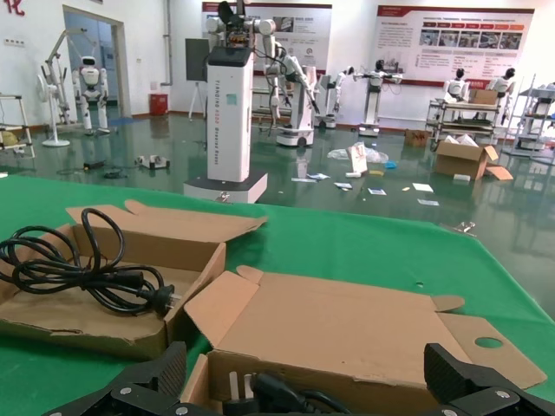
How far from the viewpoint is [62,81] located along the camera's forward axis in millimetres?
5550

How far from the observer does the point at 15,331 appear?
0.337 meters

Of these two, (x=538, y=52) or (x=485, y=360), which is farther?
(x=538, y=52)

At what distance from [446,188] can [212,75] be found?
2773 mm

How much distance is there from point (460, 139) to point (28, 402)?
4893mm

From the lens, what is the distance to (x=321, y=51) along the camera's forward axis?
6251 millimetres

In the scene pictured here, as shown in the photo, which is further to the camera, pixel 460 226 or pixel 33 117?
pixel 33 117

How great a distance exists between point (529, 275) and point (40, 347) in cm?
251.6

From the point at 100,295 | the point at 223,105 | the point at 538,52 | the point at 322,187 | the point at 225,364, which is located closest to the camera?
the point at 225,364

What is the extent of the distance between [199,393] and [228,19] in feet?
8.570

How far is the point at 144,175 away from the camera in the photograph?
3.805m

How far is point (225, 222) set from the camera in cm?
65.5

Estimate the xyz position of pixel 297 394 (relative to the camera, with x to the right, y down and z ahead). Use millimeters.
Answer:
(14, 143, 261)

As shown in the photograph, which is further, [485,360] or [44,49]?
[44,49]

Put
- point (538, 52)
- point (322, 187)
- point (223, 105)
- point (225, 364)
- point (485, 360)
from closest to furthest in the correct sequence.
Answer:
point (225, 364), point (485, 360), point (223, 105), point (322, 187), point (538, 52)

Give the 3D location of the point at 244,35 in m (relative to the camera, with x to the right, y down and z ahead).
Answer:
(-0.248, -1.254, 2.431)

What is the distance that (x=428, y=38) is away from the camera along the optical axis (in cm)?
589.8

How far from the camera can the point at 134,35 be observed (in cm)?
649.1

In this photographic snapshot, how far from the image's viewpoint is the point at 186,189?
254.0 centimetres

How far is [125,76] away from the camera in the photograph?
652.7 centimetres

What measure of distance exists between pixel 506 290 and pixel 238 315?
16.47 inches

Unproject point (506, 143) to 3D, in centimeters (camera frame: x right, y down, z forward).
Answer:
(379.9, -111.9, 563.8)

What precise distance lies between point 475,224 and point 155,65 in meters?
6.681
